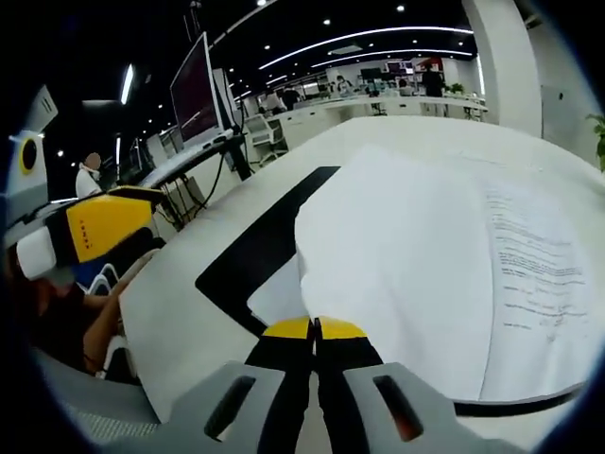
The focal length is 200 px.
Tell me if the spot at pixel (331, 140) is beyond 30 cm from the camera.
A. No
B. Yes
B
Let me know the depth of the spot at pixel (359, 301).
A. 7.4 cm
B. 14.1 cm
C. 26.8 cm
B
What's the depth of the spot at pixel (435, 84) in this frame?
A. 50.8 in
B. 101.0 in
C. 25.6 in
B
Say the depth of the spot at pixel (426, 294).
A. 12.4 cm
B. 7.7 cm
A
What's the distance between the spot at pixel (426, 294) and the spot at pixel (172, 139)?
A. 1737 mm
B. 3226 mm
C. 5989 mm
C
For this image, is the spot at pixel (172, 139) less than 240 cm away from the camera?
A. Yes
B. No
B
